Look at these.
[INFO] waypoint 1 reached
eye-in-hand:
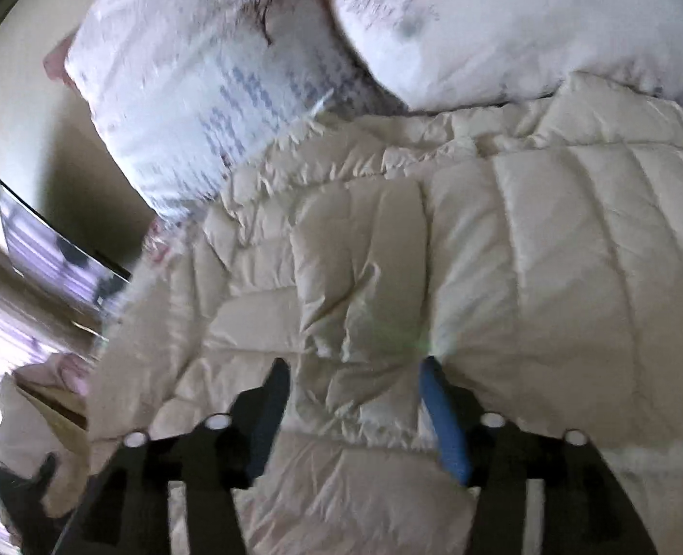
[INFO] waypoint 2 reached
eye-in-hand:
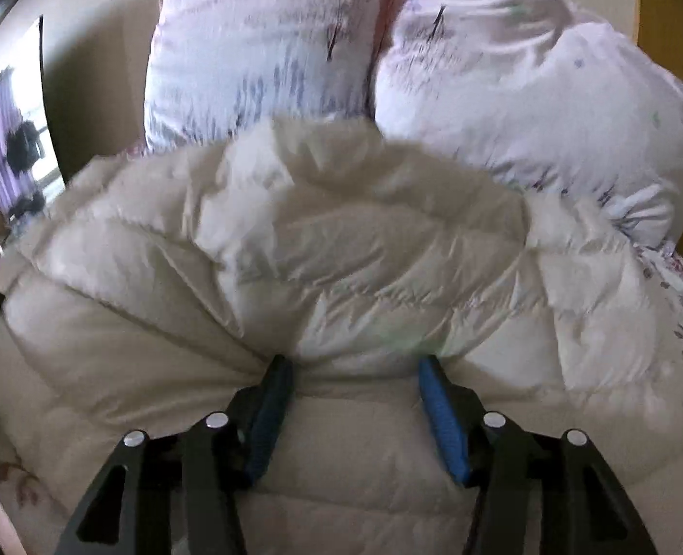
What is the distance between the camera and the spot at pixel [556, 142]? 257 millimetres
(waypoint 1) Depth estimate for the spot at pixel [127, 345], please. 288 millimetres
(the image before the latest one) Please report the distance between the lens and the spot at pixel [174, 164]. 318 millimetres
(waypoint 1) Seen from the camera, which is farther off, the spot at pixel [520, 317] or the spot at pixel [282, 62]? the spot at pixel [282, 62]
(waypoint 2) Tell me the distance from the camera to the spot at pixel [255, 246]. 118 millimetres
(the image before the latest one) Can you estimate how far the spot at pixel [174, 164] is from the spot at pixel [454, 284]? 358 millimetres
